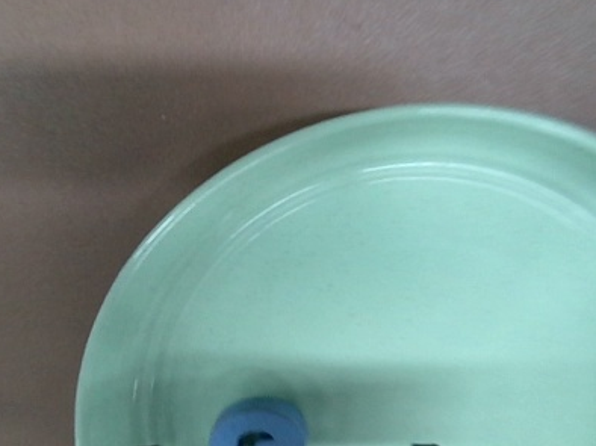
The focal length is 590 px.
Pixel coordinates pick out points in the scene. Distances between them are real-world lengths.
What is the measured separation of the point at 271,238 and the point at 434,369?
6.6 cm

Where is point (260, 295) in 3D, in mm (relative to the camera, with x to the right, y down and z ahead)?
(-11, 22, 176)

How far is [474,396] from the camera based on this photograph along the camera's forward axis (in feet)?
0.598

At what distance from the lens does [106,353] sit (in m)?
0.163

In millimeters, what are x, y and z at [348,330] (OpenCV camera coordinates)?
(16, 33, 179)

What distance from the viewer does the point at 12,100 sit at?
0.168 meters

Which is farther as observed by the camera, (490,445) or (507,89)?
(490,445)

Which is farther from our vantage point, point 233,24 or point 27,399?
point 27,399

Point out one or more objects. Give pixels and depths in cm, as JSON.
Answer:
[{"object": "mint plate", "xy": [563, 283], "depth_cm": 17.2}]

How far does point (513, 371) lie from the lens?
0.180 meters

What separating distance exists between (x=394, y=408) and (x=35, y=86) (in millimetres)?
143

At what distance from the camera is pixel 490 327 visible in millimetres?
177

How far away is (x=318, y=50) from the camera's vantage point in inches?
6.38

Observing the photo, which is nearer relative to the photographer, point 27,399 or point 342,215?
point 342,215

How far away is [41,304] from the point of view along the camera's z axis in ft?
0.597

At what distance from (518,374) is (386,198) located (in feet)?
0.235

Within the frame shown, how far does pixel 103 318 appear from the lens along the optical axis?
0.157 meters

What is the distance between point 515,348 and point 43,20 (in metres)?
0.166
